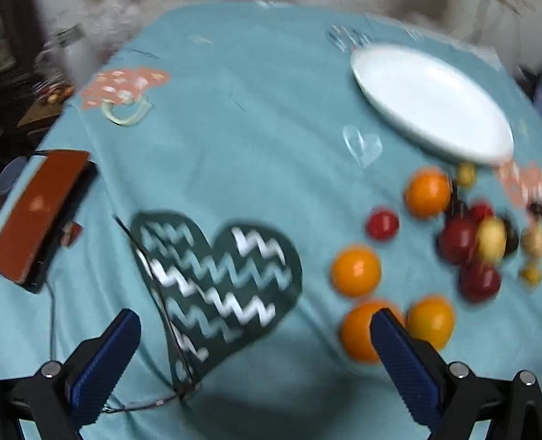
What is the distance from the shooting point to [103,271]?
0.677 feet

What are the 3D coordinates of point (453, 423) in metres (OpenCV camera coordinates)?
(0.045, 0.048, 0.044)

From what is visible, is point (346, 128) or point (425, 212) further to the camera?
point (346, 128)

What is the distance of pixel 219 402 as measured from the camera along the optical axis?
0.160 metres

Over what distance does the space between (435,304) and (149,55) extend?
0.523 meters

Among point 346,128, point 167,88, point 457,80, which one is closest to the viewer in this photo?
point 346,128

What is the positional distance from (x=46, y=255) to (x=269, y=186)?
0.731 ft

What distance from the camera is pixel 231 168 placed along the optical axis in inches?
10.44

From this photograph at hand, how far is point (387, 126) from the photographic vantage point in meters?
0.311

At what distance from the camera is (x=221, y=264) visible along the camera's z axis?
0.212 metres

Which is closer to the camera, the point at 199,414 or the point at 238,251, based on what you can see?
the point at 199,414

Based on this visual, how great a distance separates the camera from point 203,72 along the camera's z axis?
1.164ft

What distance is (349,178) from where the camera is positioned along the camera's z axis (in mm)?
266

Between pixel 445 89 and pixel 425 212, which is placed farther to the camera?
pixel 445 89

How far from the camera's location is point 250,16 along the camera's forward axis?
1.602 ft

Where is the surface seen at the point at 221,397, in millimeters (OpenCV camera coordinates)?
(-32, 120, 162)

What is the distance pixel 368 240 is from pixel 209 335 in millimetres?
150

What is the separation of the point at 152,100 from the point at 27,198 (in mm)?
196

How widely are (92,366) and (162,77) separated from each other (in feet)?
1.284

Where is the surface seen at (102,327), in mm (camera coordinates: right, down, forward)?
(-132, 84, 182)

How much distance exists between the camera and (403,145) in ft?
0.972

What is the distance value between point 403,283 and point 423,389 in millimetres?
162

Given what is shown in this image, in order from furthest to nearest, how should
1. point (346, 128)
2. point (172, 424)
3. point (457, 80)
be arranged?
point (457, 80) → point (346, 128) → point (172, 424)
